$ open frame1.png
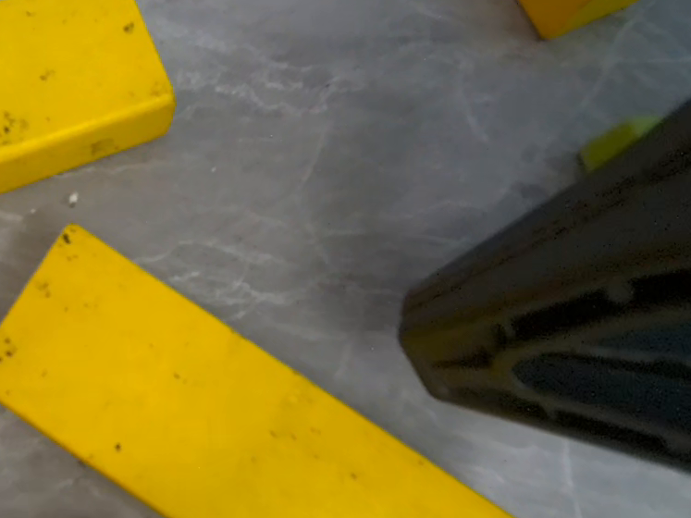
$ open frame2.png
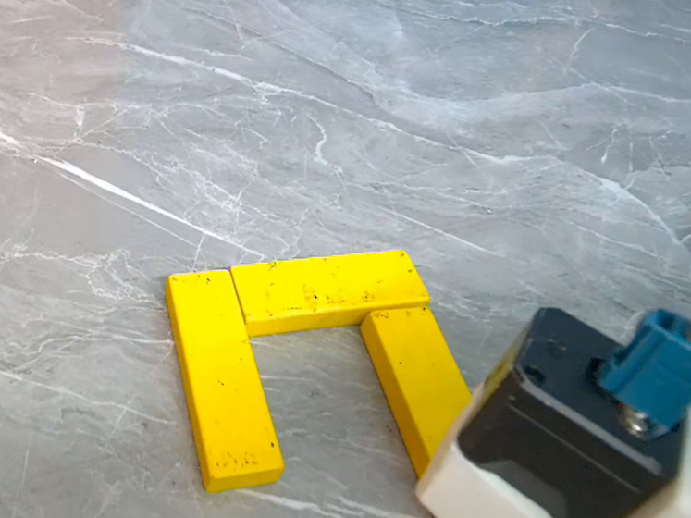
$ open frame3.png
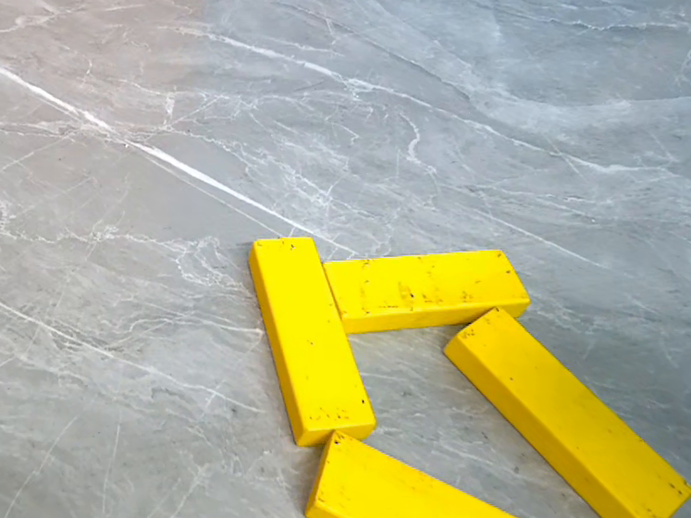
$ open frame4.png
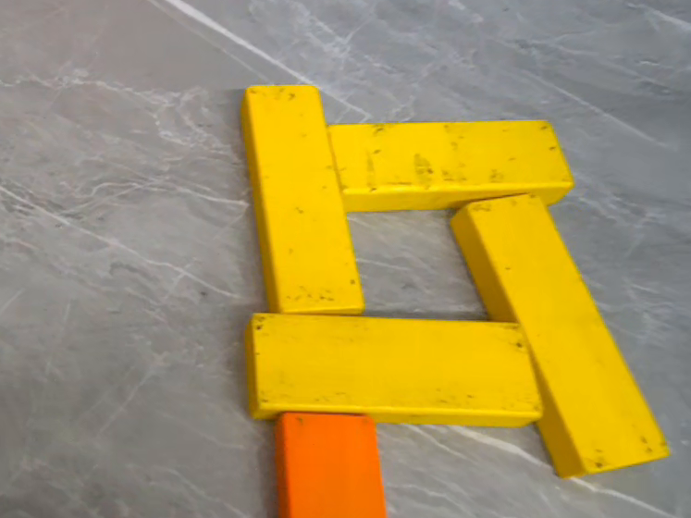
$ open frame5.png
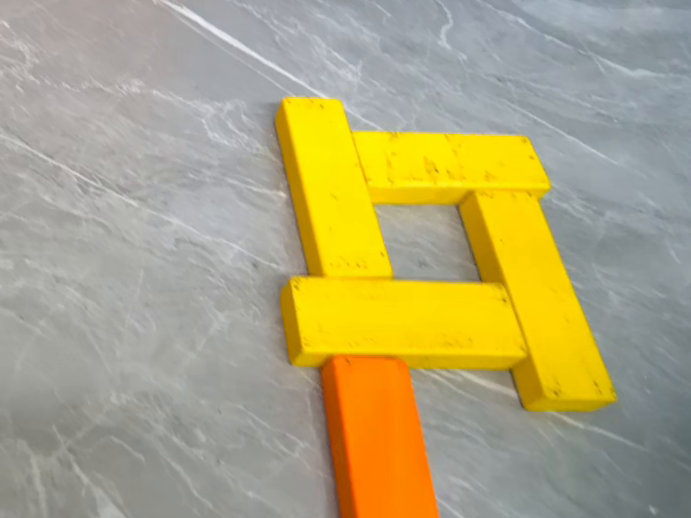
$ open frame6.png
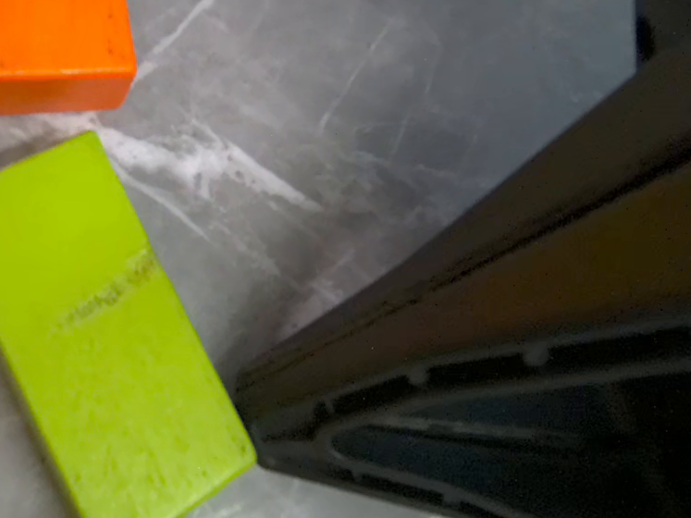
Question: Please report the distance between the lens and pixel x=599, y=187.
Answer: about 90mm

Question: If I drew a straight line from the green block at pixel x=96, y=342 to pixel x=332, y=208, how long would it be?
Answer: about 60mm

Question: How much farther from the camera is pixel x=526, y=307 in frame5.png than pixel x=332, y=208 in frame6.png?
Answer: 150mm

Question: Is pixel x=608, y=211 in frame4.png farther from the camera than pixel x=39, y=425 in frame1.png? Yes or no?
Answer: yes

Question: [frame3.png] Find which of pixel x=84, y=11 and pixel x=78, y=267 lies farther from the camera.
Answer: pixel x=84, y=11

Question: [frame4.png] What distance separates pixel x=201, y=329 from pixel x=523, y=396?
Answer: about 103mm

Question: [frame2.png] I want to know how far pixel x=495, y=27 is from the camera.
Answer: about 531mm

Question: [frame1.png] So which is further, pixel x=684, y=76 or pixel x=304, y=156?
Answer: pixel x=684, y=76

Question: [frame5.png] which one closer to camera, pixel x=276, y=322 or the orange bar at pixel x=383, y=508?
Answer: the orange bar at pixel x=383, y=508

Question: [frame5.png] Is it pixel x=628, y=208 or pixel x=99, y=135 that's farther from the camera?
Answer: pixel x=628, y=208

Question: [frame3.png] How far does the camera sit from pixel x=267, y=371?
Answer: about 272mm

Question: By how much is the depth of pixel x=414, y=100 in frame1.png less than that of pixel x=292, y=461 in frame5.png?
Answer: 78mm

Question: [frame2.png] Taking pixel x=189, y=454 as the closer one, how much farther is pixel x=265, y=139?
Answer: about 132mm

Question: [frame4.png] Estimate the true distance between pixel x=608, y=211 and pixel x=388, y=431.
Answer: about 132mm

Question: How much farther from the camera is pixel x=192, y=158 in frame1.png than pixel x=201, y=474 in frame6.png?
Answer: 28mm

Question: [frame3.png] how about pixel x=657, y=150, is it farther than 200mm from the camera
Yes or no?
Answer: yes

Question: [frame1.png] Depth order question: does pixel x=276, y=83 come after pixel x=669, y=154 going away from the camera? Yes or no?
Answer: yes

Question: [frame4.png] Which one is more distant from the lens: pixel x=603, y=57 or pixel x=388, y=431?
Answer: pixel x=603, y=57

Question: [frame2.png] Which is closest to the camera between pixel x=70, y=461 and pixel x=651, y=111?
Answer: pixel x=70, y=461

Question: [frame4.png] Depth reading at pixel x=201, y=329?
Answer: about 211mm

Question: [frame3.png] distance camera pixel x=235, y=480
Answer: about 239mm

